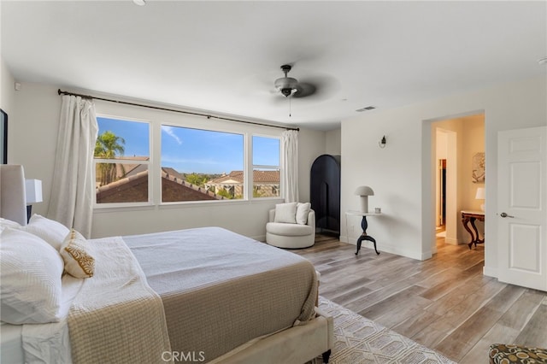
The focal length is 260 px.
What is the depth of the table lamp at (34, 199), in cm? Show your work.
Opposite edges: (27, 178), (28, 221)
Physical size ≈ 41.2 cm
Apparent size = √((28 − 27)² + (221 − 178)²) = 43 px
Depth = focal length × physical size / apparent size = 260 × 41.2 / 43 = 249.1 cm
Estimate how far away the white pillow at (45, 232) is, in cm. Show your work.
Opposite edges: (30, 218), (64, 240)
Physical size ≈ 29.8 cm
Apparent size = √((64 − 30)² + (240 − 218)²) = 40 px
Depth = focal length × physical size / apparent size = 260 × 29.8 / 40 = 193.7 cm
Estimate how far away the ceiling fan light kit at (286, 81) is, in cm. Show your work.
Opposite edges: (286, 64), (286, 97)
Physical size ≈ 35.9 cm
Apparent size = 97 − 64 = 33 px
Depth = focal length × physical size / apparent size = 260 × 35.9 / 33 = 282.8 cm
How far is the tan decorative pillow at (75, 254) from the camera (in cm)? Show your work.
Opposite edges: (71, 229), (83, 278)
Physical size ≈ 32.4 cm
Apparent size = √((83 − 71)² + (278 − 229)²) = 50 px
Depth = focal length × physical size / apparent size = 260 × 32.4 / 50 = 168.5 cm
